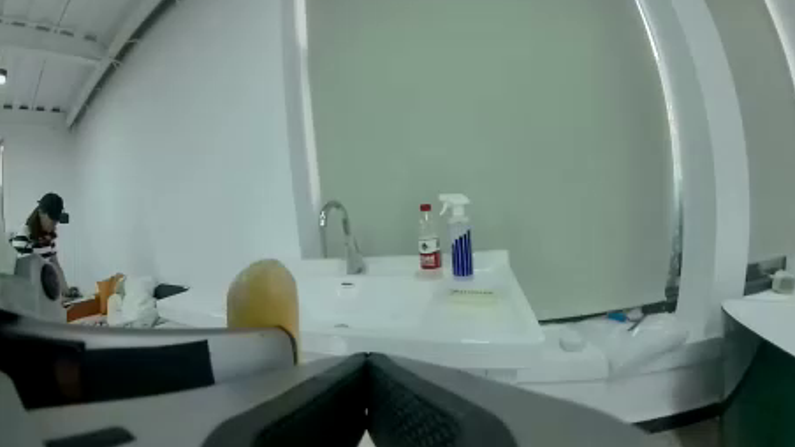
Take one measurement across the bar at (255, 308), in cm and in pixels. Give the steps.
Actual size ≈ 3.3 cm
Endpoints: (227, 308), (298, 308)
Size in the image = 298 - 227 = 71 px
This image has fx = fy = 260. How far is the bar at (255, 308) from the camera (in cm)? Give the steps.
Distance = focal length · actual size / size in the image = 260 · 3.3 / 71 = 12.1 cm
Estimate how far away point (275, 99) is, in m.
1.087
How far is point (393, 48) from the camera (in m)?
1.062
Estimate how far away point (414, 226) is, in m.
1.090
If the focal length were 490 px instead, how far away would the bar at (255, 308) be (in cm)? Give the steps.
Distance = focal length · actual size / size in the image = 490 · 3.3 / 71 = 22.8 cm
